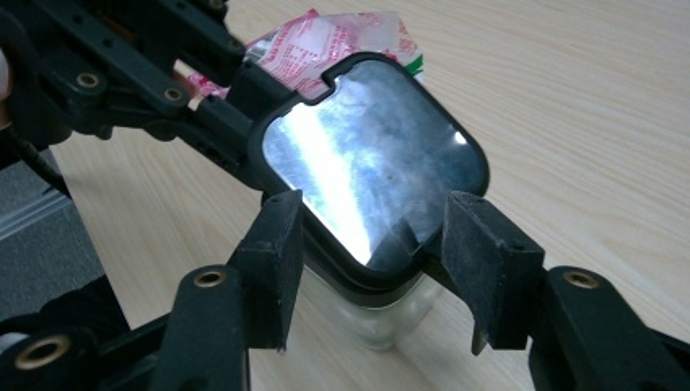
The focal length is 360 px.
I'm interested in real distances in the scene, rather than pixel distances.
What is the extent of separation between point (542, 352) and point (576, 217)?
190 mm

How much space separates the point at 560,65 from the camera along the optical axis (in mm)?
319

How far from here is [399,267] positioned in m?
0.123

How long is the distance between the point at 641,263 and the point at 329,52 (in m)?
0.257

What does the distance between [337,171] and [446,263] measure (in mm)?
57

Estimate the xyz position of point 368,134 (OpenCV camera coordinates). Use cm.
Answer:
(1.0, -2.5, 14.4)

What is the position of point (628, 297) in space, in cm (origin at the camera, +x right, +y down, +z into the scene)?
(15.5, 5.6, 19.1)

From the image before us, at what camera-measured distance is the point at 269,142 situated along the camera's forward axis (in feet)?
0.455

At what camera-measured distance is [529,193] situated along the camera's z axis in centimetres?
23.8

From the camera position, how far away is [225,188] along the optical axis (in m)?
0.267

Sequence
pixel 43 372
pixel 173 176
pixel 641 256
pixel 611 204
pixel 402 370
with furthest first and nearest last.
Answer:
pixel 173 176 → pixel 611 204 → pixel 641 256 → pixel 402 370 → pixel 43 372

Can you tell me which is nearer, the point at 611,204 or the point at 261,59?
the point at 611,204

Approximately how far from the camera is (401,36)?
0.258 m

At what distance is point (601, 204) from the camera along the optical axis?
0.228 m

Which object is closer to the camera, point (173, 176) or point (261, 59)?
point (173, 176)

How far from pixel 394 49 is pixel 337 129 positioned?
15.0cm

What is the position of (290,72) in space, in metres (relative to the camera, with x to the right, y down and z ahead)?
(-0.046, -0.104, 0.301)

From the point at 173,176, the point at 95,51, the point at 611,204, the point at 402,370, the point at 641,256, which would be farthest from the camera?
the point at 173,176

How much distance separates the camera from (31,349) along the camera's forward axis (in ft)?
0.173

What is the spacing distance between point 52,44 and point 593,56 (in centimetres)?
39.5

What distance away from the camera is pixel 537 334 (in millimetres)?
71

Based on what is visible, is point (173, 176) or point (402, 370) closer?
point (402, 370)

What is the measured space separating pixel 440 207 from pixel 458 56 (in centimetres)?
26.0
